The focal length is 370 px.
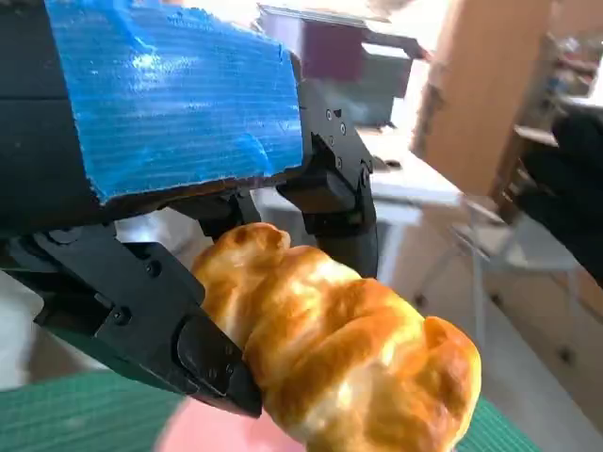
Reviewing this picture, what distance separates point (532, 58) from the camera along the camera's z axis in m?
3.110

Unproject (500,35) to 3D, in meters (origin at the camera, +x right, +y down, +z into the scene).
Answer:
(1.858, -1.791, 3.389)

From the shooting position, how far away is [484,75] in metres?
3.550

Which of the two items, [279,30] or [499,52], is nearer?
[279,30]

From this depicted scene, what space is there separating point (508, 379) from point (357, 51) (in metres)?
1.435

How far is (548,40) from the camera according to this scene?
9.768ft

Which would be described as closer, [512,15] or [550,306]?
[550,306]

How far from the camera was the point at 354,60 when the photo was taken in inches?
49.34

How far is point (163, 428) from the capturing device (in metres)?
0.336

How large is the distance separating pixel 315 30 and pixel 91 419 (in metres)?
1.179

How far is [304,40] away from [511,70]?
295.3 centimetres

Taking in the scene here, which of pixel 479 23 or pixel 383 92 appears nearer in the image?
pixel 383 92

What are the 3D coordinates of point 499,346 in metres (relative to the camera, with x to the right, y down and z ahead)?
(0.947, 0.559, 1.740)

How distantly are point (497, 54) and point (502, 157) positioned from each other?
970 millimetres

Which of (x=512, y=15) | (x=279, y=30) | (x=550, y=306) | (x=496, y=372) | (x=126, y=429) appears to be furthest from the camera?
(x=512, y=15)

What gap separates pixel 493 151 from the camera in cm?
347.8

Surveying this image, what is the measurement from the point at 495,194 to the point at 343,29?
2.866 m

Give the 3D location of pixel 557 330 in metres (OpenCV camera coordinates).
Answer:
(1.350, 0.539, 1.921)

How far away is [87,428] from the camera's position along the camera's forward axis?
1.070 ft

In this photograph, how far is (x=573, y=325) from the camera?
6.567 feet

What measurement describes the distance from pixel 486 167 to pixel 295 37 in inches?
118.32

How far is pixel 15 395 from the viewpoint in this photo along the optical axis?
34.9 cm

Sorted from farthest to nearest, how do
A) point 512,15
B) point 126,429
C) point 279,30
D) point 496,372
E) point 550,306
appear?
point 512,15, point 550,306, point 496,372, point 279,30, point 126,429
